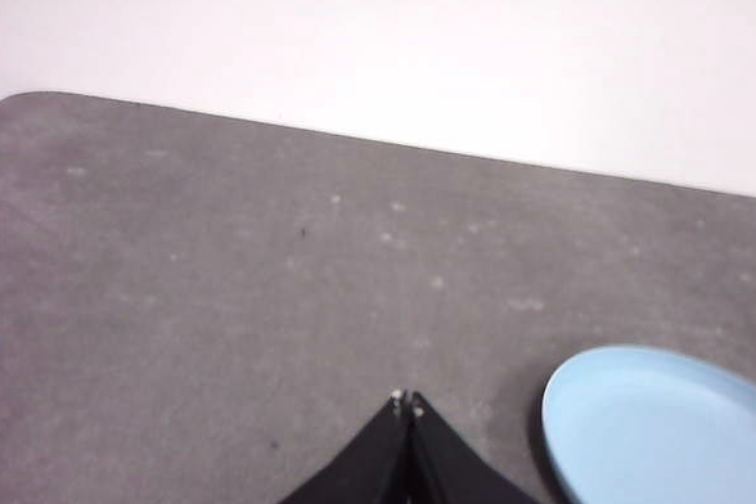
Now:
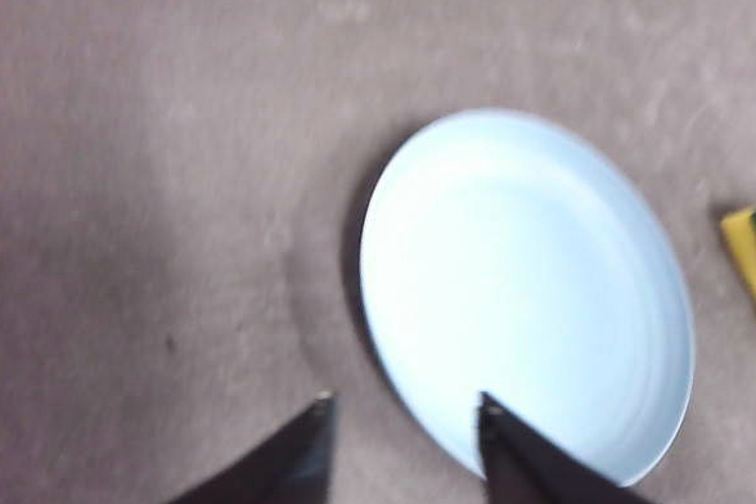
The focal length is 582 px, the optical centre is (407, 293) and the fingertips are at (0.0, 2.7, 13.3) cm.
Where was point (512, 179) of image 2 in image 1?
[673, 397]
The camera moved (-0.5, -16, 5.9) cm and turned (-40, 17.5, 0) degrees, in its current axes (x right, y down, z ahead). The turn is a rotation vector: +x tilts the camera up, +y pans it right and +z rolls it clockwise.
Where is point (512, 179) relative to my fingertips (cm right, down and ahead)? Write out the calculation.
In image 1: (673, 397)
Lens distortion: small
Without the rotation = (673, 397) rotated by (40, -17.5, 0) degrees = (493, -34)
Disparity in y = -34 - 179 = -213 px
Pixels from centre = -34 - 293 = -327 px
Depth = (focal length · move down - pixels from centre · move ahead) / disparity = (582 · (-16) - (-327) · 5.9) / (-213) = (-9312 - (-1929.3)) / (-213) = -7382.7 / (-213) = 34.7 cm
Right of the camera = (x - centre x) · depth / focal length = (512 - 407) · 34.7 / 582 = 6.3 cm
Down from the camera = (y - centre y) · depth / focal length = (179 - 293) · 34.7 / 582 = -6.8 cm
Offset = (right, down, depth) - fingertips = (6.3, -6.8, 34.7) - (0.0, 2.7, 13.3) = (6.3, -9.5, 21.4) cm
Between the fingers? no
